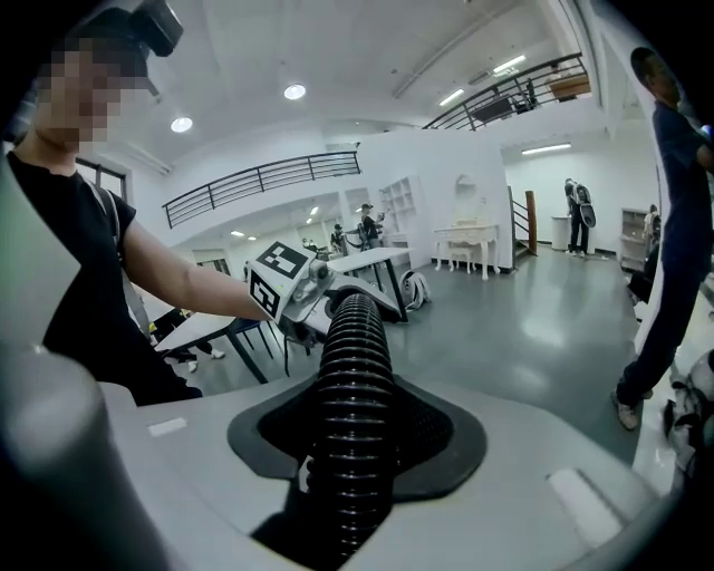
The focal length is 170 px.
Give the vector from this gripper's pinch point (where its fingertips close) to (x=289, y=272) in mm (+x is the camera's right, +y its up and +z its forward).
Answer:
(-73, 74, 86)

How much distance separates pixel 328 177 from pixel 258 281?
5620 mm

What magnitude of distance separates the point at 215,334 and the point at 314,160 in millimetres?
5582

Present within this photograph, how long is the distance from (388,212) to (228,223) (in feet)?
14.973

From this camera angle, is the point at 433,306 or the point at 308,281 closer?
the point at 308,281

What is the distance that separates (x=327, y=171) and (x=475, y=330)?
5.512 m

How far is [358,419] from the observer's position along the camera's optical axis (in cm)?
6.6

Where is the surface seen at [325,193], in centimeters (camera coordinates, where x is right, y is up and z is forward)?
(-96.6, 292.5, 465.8)

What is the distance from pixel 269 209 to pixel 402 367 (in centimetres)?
516.5

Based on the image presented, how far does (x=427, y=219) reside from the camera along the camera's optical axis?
3.127m

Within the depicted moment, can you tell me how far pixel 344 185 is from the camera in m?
4.761

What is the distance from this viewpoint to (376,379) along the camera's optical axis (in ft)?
0.266

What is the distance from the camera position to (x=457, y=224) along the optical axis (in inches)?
100.66

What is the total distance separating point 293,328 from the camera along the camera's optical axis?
21.0 cm

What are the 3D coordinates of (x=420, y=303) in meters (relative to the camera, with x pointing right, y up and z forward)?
(0.729, -0.161, 1.887)

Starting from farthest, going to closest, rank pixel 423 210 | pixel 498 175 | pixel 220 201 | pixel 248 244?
pixel 248 244
pixel 220 201
pixel 423 210
pixel 498 175

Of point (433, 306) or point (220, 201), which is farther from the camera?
point (220, 201)

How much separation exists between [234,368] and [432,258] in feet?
12.708

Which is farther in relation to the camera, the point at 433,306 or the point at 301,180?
the point at 301,180

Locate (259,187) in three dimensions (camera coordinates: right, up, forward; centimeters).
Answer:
(-277.3, 290.4, 397.7)

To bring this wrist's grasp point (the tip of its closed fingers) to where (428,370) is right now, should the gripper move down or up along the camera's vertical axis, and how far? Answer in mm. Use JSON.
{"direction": "down", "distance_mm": 524}

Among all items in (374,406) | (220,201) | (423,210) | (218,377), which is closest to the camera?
(374,406)

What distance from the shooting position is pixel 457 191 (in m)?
2.376

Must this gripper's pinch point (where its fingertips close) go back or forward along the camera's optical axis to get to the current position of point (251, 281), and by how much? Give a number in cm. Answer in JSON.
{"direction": "forward", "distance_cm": 8.2}

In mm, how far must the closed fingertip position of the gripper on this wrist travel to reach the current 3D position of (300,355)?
1706

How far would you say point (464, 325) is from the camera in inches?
55.91

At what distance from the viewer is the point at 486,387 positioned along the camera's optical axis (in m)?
0.806
